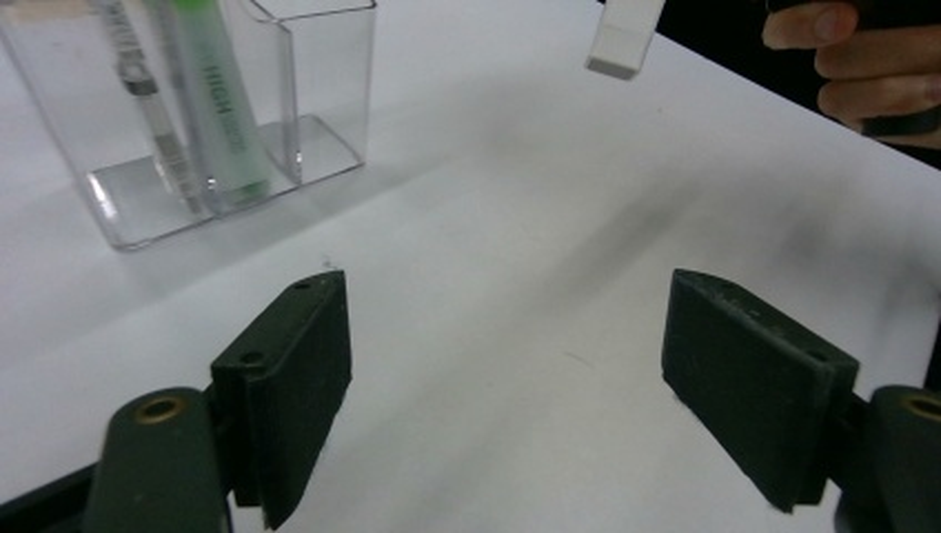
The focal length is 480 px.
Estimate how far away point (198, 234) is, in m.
0.21
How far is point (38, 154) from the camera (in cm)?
22.8
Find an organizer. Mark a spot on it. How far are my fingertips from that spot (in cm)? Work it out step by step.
Where the fingertips would meet: at (511, 298), depth ≈ 11.4 cm
Organizer: at (200, 94), depth ≈ 17.8 cm
Forward = object depth - fingertip depth = 17.8 - 11.4 = 6.4 cm
Right of the fingertips ≈ -11.0 cm
Down from the fingertips ≈ -7.2 cm
Distance = sqrt(forward^2 + right^2 + down^2) = sqrt(6.4^2 + (-11.0)^2 + (-7.2)^2) = 14.6 cm
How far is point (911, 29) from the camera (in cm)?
19.0
